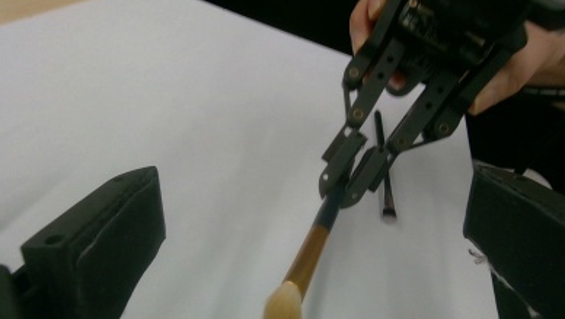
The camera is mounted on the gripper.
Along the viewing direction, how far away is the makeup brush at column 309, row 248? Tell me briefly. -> 10.5 centimeters.
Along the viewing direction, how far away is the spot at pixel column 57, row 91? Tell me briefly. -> 26.7 centimeters.
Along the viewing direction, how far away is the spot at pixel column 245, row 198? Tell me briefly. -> 23.7 centimeters.
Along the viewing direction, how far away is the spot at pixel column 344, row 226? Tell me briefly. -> 24.2 centimeters.
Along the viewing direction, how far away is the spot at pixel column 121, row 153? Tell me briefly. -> 23.7 centimeters.
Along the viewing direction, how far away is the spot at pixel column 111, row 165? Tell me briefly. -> 22.7 centimeters.
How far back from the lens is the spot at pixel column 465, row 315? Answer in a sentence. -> It's 21.6 centimeters away.
